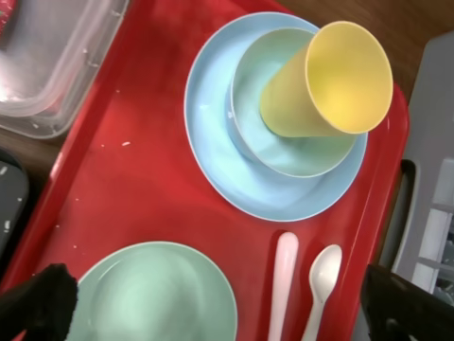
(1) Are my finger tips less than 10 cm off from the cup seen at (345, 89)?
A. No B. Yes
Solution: A
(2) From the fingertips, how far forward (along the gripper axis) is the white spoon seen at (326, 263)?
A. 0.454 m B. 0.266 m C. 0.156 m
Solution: C
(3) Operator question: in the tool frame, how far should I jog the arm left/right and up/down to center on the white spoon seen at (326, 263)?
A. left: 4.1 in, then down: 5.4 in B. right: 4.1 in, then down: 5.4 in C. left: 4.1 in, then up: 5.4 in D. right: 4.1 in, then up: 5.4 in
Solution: B
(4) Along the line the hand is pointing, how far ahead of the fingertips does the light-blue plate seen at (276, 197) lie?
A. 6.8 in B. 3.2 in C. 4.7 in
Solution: A
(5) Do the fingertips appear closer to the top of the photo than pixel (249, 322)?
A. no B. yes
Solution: B
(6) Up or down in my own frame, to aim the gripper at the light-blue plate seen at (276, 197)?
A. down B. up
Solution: A
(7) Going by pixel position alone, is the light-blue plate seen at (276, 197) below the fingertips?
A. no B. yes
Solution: A
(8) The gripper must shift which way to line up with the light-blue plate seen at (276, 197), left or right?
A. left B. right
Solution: B
